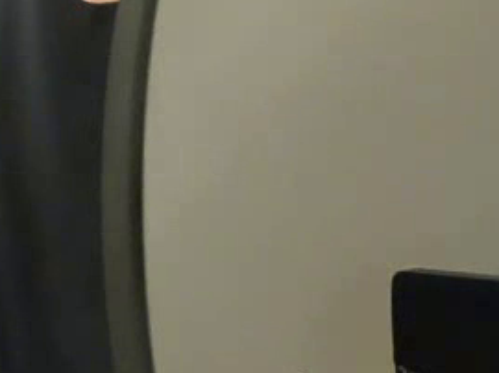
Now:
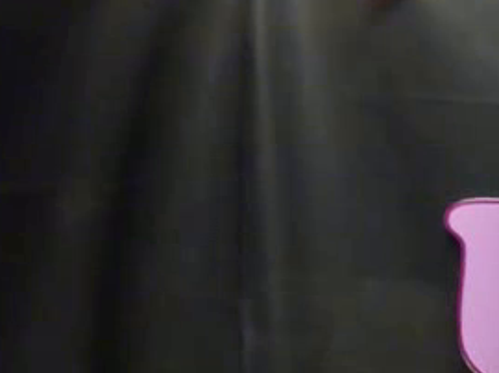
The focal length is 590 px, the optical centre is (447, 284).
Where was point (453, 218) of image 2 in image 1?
hidden
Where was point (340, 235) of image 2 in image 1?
[67, 266]
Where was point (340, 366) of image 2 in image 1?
out of view
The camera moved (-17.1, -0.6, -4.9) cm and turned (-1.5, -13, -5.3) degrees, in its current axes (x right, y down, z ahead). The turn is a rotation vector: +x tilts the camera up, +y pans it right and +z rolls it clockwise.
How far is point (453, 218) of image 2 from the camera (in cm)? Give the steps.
Same point in image 1: hidden, so can't triangulate
Depth ≈ 73.1 cm
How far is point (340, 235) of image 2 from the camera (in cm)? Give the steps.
Same point in image 1: (67, 266)
Lens distortion: too large to triangulate
Depth ≈ 75.2 cm
